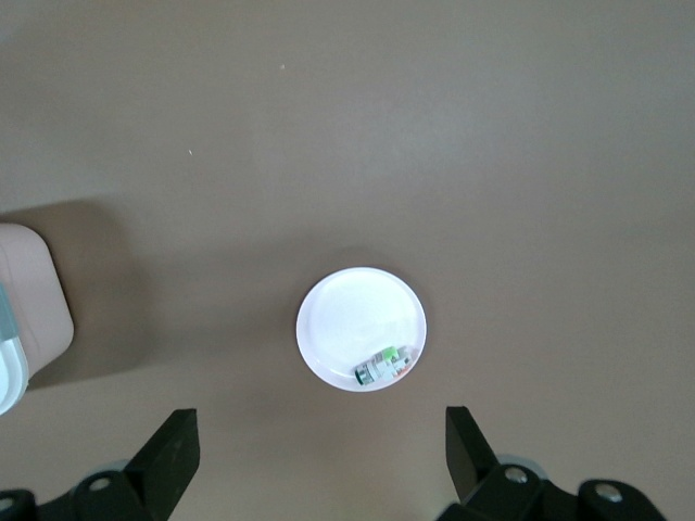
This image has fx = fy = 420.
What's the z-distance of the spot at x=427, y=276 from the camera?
approx. 23.6 inches
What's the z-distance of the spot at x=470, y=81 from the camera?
approx. 21.7 inches
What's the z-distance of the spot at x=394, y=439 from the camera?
approx. 25.4 inches
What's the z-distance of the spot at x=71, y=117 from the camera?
approx. 21.8 inches
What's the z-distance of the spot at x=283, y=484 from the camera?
approx. 25.9 inches
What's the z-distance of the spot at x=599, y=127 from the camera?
approx. 22.1 inches
